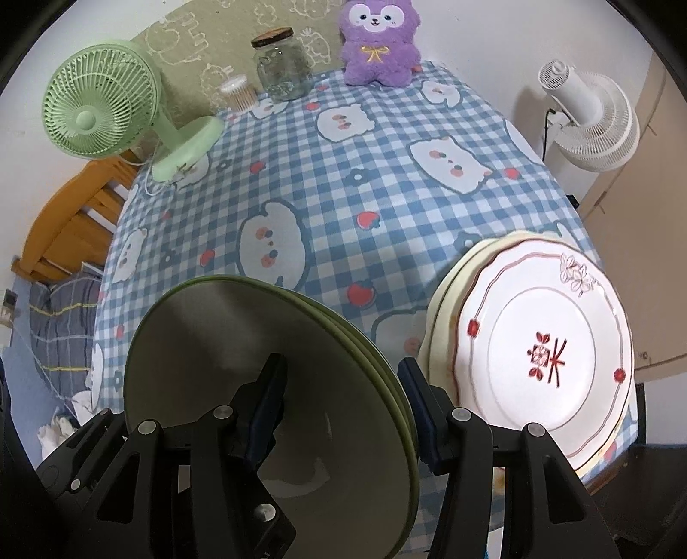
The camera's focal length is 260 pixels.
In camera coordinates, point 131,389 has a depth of 9 cm.
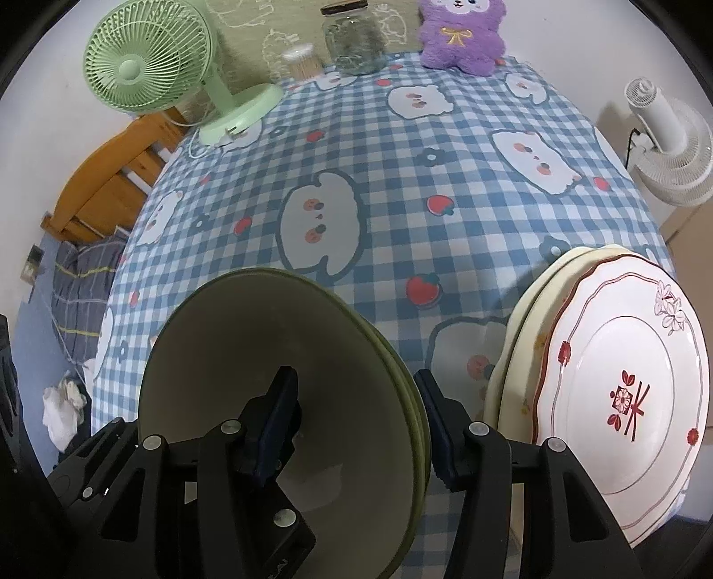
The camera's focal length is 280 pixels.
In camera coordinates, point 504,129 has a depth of 22 cm.
